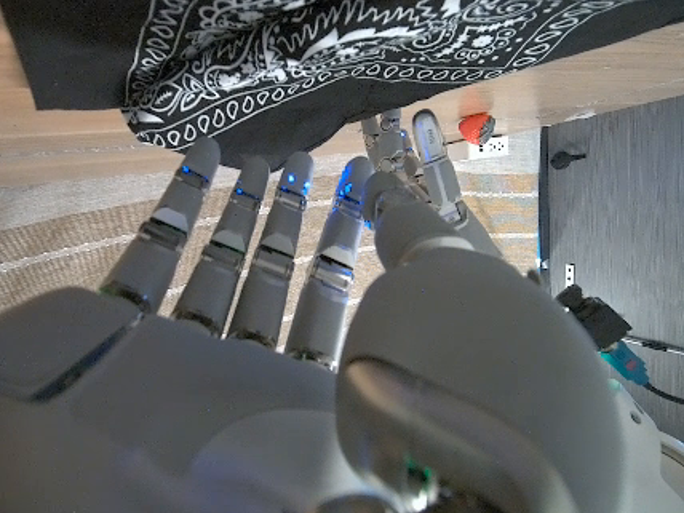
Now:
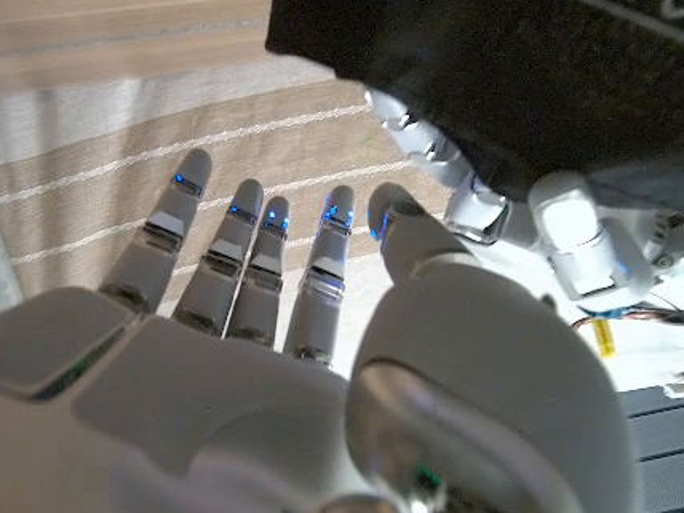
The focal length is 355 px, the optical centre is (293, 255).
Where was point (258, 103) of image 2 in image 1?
[125, 213]
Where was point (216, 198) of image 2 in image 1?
hidden
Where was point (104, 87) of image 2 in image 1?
out of view
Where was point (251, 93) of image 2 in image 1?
[117, 204]
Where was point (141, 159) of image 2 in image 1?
out of view
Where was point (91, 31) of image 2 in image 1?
out of view
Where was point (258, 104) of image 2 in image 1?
[125, 215]
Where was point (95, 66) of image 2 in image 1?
out of view
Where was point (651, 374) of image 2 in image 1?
hidden
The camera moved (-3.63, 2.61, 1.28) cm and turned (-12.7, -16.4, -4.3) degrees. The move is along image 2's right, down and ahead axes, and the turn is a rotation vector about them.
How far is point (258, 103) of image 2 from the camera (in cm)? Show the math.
In image 1: (125, 213)
Lens distortion: small, but non-square pixels can throw off triangulation
Depth by eye ≈ 62.7 cm
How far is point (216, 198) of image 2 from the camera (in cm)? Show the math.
In image 1: hidden, so can't triangulate
Depth by eye ≈ 66.6 cm
